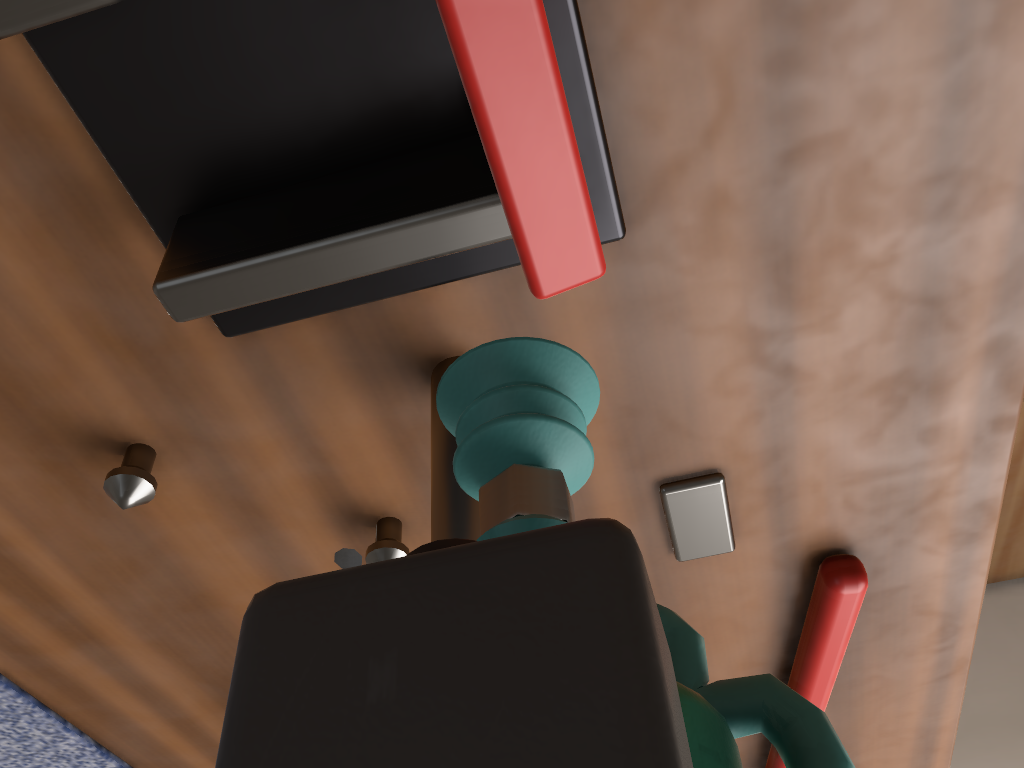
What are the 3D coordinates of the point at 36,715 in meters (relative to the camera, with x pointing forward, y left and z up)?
(0.512, 0.274, -0.191)

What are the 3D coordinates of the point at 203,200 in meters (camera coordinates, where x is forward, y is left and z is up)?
(0.283, 0.098, 0.058)

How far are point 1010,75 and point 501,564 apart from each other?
0.283 metres

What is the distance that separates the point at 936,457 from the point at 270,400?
0.965 feet

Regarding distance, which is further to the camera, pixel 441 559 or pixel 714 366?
pixel 714 366

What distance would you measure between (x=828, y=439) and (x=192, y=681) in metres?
0.371

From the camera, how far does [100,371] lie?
0.340 metres

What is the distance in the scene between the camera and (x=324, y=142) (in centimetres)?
27.1

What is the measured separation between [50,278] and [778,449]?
29.8 cm

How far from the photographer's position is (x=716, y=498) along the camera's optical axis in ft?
1.331

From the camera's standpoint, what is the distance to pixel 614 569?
6.3 cm

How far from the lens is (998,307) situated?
0.342 meters

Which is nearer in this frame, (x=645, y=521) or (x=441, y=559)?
(x=441, y=559)

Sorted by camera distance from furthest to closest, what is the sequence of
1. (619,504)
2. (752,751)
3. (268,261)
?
(752,751) > (619,504) > (268,261)

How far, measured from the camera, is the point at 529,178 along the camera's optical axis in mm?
198

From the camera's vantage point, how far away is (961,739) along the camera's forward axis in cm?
168.8

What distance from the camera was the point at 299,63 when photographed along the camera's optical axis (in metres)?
0.253

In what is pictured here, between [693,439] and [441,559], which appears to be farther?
[693,439]

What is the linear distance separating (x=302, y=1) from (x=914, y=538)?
37.7cm

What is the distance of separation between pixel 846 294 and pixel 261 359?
0.730ft

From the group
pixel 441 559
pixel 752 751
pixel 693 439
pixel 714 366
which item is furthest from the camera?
pixel 752 751

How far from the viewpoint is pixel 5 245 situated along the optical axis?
298 millimetres

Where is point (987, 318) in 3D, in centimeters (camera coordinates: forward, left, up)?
(34.6, -18.5, 2.5)
